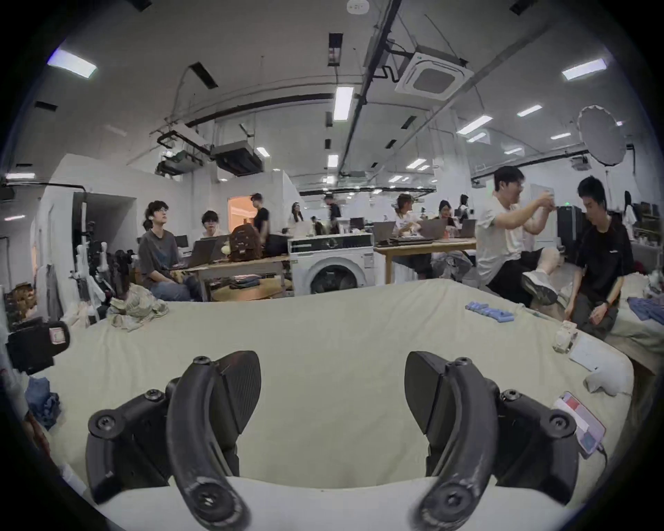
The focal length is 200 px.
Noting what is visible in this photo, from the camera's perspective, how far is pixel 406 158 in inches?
277.44

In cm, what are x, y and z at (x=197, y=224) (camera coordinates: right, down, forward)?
(-415.5, -127.6, 507.5)

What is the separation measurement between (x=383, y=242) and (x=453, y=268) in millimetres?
1488

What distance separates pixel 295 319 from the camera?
68.7 centimetres

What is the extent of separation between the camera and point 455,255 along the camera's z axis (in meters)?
2.299

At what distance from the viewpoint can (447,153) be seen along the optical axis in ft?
16.711

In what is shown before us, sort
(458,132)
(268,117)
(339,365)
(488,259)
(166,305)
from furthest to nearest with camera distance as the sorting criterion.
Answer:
(268,117) > (458,132) > (488,259) > (166,305) > (339,365)

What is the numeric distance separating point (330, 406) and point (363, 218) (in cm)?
768.4

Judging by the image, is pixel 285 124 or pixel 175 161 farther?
pixel 285 124

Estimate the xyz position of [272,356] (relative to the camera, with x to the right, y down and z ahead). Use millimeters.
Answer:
(-151, 231, 454)

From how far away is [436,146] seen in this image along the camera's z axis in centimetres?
526.9

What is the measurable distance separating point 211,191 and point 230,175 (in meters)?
0.927

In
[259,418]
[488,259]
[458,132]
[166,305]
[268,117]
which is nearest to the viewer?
[259,418]

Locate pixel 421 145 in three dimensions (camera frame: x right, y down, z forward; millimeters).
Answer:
(3332, -4489, 5975)

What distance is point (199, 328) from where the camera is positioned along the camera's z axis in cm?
60.6

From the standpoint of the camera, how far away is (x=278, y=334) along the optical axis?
1.901ft

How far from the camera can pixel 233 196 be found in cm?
567.8

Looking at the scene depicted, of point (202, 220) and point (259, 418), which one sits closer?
point (259, 418)

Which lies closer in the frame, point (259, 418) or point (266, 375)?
point (259, 418)

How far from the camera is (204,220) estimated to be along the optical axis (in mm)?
1979

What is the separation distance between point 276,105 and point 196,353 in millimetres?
6732

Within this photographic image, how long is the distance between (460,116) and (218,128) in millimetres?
8380

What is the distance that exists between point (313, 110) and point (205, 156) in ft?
12.506
